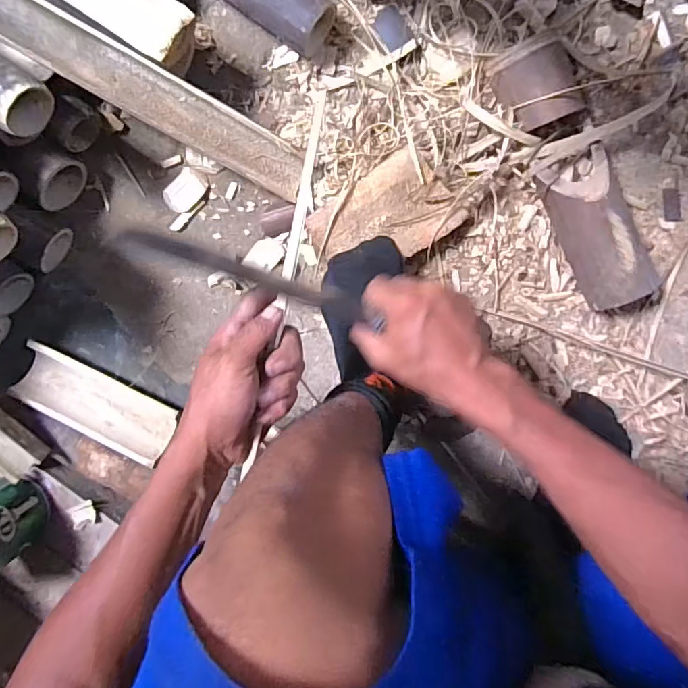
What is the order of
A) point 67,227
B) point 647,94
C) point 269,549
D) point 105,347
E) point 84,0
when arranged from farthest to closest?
point 105,347 > point 67,227 > point 647,94 > point 84,0 > point 269,549

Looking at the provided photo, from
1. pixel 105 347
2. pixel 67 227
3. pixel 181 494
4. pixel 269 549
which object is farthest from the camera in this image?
pixel 105 347

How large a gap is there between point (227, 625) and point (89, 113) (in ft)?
2.076

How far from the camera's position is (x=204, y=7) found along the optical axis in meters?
0.584

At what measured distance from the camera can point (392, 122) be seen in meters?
0.587

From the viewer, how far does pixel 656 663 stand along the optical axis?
391 mm

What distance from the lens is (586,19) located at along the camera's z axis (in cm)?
54.2

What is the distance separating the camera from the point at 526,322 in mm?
634

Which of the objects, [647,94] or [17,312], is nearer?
[647,94]

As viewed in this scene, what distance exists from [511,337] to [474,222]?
0.497ft

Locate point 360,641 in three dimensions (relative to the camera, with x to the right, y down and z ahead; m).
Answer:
(0.005, 0.102, 0.190)

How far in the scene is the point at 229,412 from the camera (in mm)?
374

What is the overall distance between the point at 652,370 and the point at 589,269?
0.157m

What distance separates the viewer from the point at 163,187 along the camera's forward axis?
646 millimetres

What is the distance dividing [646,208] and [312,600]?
59.5cm

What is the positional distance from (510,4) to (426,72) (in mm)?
116

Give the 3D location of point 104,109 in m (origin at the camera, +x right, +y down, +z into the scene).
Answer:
(-0.313, -0.307, 0.603)

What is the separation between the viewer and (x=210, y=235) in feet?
2.137

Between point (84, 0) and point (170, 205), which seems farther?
point (170, 205)

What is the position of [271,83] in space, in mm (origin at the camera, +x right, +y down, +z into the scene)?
(-94, -335, 598)

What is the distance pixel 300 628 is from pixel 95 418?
0.600 meters

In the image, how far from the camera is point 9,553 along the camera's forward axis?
636 mm

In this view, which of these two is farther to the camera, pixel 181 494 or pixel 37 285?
pixel 37 285
